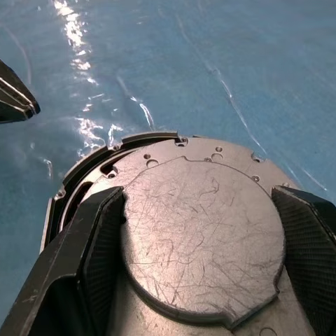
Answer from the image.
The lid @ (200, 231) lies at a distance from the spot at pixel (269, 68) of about 17.2 cm.
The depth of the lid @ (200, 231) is 8.8 cm.
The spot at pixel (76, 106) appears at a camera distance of 20.2 cm.
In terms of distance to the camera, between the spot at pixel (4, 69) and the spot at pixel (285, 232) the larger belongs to the spot at pixel (4, 69).
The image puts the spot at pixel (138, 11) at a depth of 28.9 cm.
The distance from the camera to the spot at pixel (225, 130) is 17.8 cm.
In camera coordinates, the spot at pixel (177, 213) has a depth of 9.2 cm.
